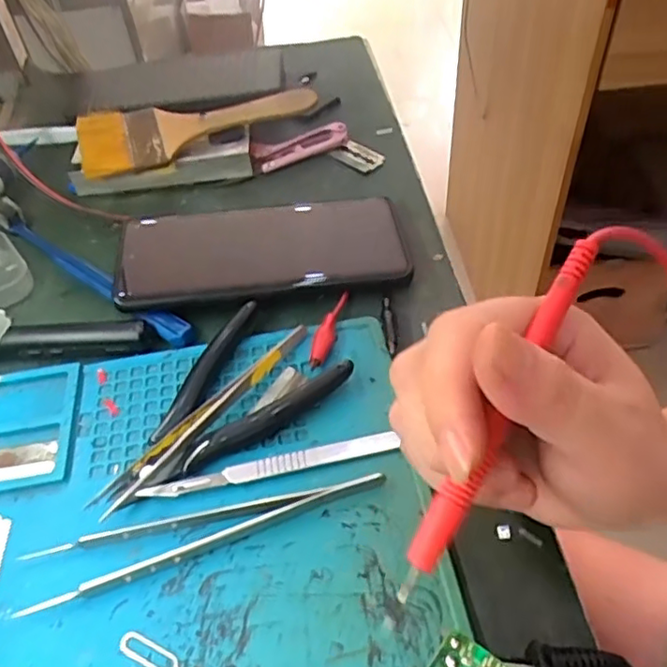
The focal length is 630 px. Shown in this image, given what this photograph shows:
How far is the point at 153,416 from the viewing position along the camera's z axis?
0.309 m

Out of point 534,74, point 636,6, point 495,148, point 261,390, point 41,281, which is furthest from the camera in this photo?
point 495,148

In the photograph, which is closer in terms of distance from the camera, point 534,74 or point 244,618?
point 244,618

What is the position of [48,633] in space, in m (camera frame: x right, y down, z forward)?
(-0.111, 0.117, 0.244)

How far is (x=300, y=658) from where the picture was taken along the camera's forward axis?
0.761ft

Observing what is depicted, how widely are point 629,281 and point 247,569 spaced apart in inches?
41.56

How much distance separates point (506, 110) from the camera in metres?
1.156

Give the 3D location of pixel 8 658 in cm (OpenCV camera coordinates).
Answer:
(-12.4, 12.4, 23.9)

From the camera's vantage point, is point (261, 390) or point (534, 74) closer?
point (261, 390)

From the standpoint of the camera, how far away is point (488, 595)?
0.243 m

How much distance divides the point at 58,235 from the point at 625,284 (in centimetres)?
100.7

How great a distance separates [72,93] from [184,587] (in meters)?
0.428

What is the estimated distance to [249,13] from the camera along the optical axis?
6.396 ft

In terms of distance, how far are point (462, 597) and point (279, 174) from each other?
305mm

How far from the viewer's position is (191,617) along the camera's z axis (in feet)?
0.800

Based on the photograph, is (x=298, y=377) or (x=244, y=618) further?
(x=298, y=377)

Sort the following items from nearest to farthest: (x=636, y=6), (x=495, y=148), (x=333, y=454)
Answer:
(x=333, y=454) → (x=636, y=6) → (x=495, y=148)

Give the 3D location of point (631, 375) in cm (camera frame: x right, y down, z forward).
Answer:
(9.7, 1.4, 20.5)

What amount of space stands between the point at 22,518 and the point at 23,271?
0.163 meters

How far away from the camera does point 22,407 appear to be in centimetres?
31.4

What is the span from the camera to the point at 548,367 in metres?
0.171

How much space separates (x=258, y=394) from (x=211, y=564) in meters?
0.085

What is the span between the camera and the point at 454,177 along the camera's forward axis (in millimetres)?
1426
